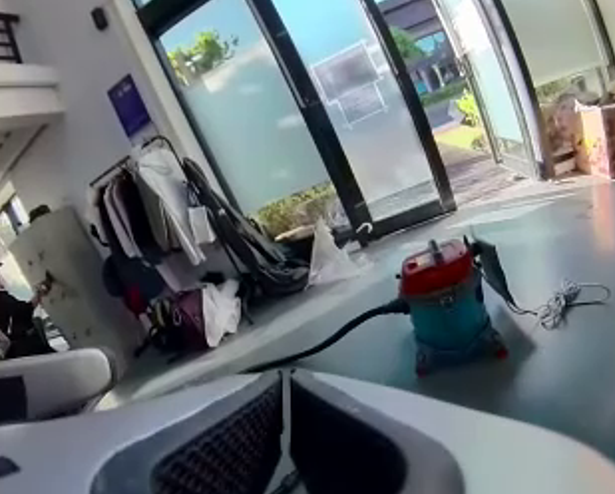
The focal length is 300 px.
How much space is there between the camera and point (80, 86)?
6.753 feet

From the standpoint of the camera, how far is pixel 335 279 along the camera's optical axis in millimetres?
2269

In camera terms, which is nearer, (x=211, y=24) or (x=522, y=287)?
(x=522, y=287)

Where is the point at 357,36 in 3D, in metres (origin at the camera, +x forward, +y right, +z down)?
(1.955, 0.396, -1.565)

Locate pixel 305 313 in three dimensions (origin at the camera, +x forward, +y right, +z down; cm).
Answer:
(201.8, -1.1, 45.0)

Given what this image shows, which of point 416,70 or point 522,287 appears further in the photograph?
point 416,70

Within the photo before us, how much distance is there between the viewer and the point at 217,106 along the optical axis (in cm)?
233.8

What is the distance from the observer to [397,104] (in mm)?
2120

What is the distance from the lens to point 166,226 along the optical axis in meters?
1.95

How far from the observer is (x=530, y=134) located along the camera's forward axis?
201.3cm

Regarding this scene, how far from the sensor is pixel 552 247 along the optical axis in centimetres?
142.0

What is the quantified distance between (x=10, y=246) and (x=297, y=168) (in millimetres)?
3162

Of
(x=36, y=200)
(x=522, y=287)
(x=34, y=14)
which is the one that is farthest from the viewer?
(x=36, y=200)

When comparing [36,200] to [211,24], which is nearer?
[211,24]

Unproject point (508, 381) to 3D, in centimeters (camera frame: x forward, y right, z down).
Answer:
(94.3, 72.0, 48.7)

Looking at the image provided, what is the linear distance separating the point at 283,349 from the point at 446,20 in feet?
10.14

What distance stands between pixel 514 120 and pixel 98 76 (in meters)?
3.55

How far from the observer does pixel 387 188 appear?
241.2cm

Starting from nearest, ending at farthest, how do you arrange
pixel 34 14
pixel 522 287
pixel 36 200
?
pixel 522 287
pixel 34 14
pixel 36 200

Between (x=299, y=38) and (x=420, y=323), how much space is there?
7.050 ft

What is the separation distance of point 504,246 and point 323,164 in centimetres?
146.3

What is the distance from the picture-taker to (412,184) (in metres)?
2.37

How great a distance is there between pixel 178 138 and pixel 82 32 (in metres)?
1.41
